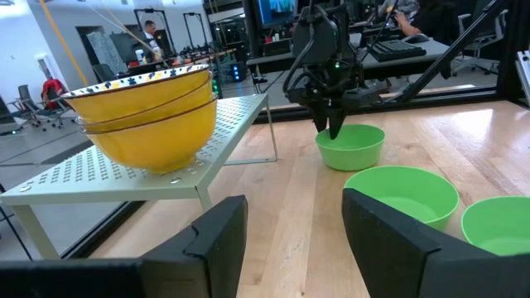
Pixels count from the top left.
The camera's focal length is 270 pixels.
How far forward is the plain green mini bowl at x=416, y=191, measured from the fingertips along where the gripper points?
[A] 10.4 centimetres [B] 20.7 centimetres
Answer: B
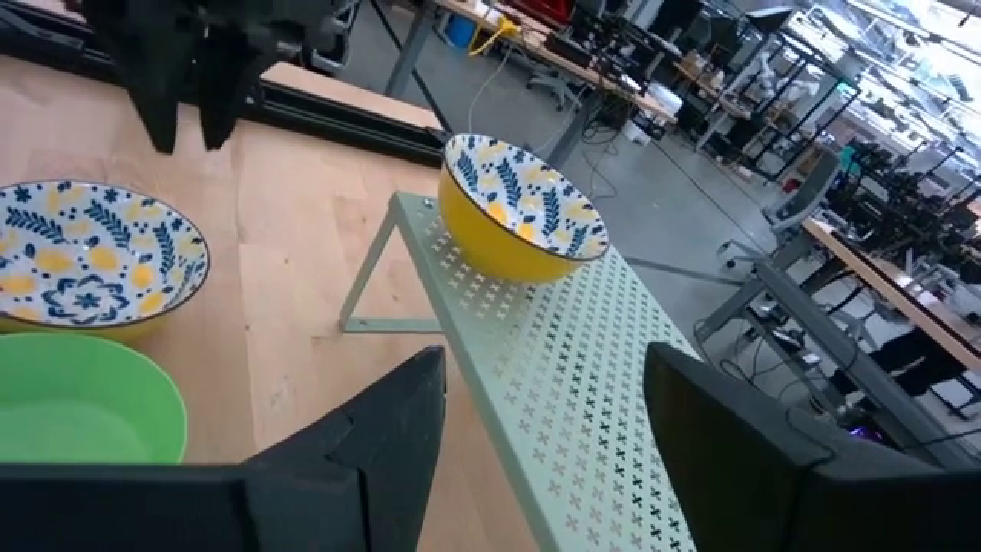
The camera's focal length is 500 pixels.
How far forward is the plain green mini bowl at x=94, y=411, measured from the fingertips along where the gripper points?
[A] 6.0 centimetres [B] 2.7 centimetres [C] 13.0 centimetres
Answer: C
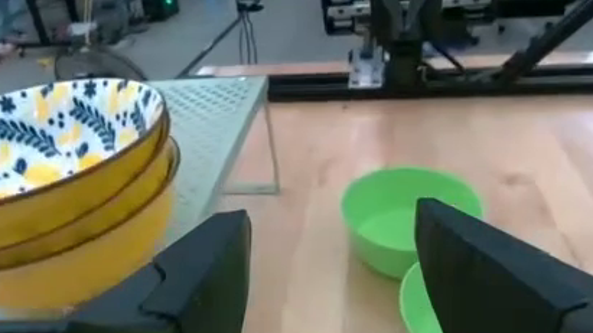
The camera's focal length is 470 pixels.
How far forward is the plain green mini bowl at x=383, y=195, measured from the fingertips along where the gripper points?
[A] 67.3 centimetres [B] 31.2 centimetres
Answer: B
